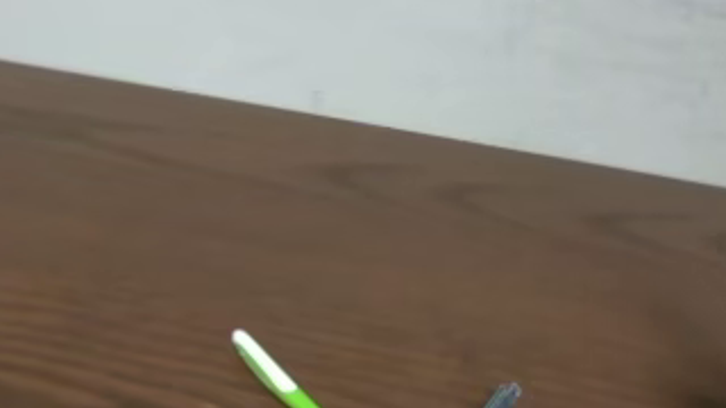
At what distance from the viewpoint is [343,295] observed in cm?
41.4

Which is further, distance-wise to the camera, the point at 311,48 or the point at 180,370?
the point at 311,48

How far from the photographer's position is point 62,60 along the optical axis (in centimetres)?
62.4

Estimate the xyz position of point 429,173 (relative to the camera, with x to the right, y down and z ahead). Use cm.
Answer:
(5.2, -2.3, 56.3)

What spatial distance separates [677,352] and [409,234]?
0.178 metres

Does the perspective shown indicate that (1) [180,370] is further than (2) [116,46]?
No

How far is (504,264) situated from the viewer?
0.467 m

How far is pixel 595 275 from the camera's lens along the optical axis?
469 mm

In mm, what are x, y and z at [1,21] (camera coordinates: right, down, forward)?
(-291, -146, 613)

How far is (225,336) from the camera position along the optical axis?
1.215 feet

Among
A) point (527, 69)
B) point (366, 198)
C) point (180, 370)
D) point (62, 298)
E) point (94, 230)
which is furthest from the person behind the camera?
point (527, 69)

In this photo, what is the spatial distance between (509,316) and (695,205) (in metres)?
0.256

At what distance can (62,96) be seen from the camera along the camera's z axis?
58.7cm

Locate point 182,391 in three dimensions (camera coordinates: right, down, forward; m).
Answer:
(-0.081, 0.085, 0.333)

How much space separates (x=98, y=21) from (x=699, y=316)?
49.9 centimetres

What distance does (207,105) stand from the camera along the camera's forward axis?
0.611 metres

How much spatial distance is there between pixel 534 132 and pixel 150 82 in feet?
1.054

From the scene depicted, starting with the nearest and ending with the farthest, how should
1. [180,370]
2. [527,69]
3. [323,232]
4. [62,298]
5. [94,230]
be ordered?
[180,370] < [62,298] < [94,230] < [323,232] < [527,69]

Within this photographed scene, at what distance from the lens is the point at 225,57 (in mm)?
610

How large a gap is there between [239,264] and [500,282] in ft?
0.516

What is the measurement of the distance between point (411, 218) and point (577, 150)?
197 mm

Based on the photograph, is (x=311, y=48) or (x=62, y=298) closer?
(x=62, y=298)

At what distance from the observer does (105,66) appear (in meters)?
0.624
